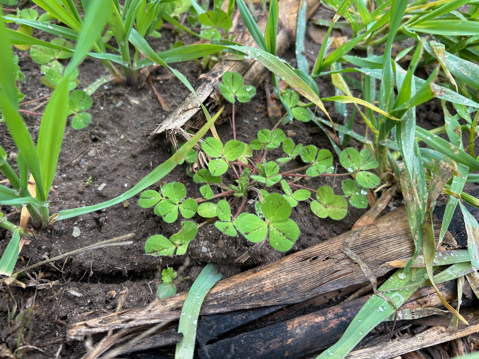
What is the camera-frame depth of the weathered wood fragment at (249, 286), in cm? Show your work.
Edge pixels: (69, 339), (407, 217)
True size across the view ~ 15.3 cm
Apparent size = sqrt((407 - 69)**2 + (339 - 217)**2) = 359 px
Focal length ~ 380 px
Distance from the camera = focal length * true size / apparent size = 380 * 15.3 / 359 = 16.2 cm
